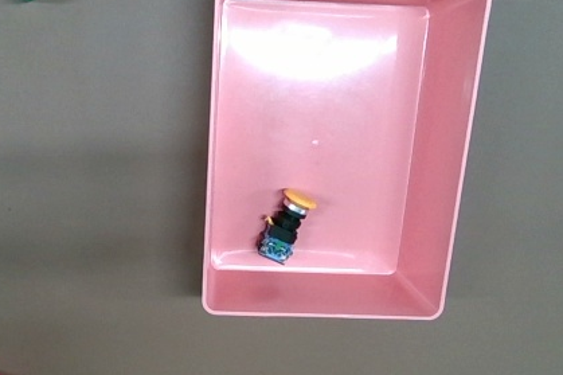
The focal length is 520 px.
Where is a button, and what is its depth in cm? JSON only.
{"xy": [286, 225], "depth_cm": 57.0}
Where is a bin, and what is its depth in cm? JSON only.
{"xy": [458, 151], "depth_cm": 49.3}
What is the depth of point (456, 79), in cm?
49.8
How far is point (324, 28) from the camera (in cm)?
54.4
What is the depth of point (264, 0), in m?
0.535
